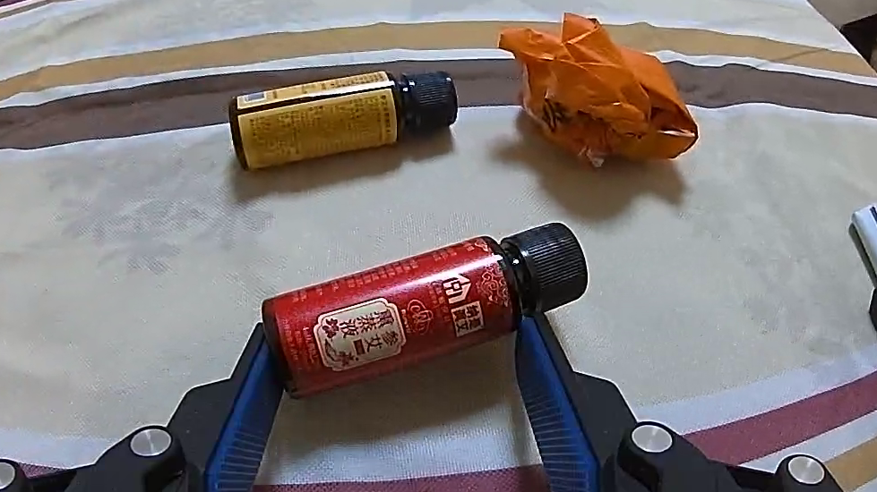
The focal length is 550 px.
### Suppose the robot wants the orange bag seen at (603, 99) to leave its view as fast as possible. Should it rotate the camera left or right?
left

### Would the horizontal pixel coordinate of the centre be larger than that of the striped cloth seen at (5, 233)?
yes

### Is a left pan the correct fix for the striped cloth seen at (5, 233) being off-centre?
yes

